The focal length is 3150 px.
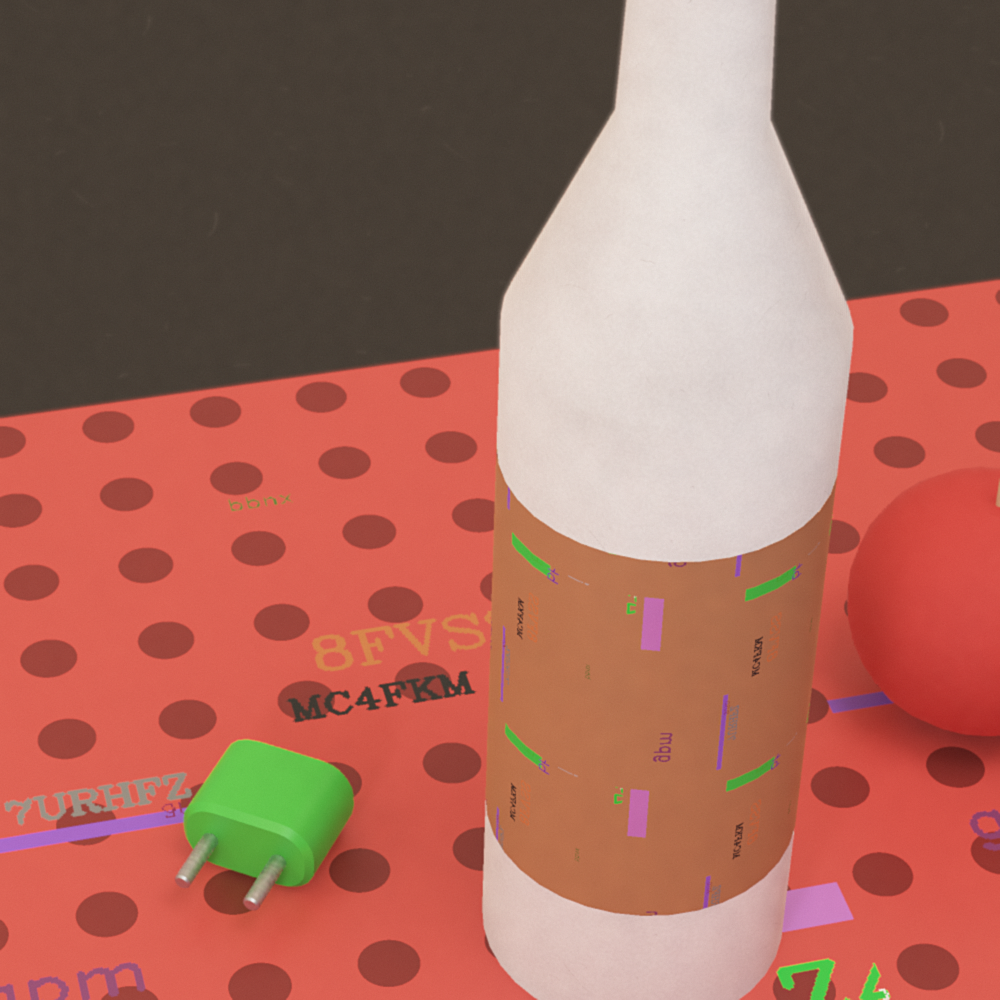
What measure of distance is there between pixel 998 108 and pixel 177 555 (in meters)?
2.004

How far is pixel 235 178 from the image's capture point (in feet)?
8.801

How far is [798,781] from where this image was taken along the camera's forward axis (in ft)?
2.469

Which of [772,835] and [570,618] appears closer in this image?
[570,618]

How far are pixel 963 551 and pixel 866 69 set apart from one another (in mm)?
2081

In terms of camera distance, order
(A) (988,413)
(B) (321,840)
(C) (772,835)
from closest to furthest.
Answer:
(C) (772,835) → (B) (321,840) → (A) (988,413)

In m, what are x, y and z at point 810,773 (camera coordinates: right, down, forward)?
(0.083, 0.073, 0.839)

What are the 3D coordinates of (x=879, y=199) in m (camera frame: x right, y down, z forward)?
(0.323, -0.256, 2.682)

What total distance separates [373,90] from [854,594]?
79.07 inches

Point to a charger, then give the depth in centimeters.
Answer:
(266, 817), 79.0 centimeters

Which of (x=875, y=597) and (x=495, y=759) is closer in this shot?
(x=495, y=759)

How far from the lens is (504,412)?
2.245ft

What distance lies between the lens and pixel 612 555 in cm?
67.5

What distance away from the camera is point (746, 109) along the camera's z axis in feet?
2.071

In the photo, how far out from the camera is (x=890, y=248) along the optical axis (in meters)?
2.627

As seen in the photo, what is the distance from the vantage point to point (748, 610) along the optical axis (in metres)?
0.688

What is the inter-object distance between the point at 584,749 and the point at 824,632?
18.4 cm

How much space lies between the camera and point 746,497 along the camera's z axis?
0.666 metres
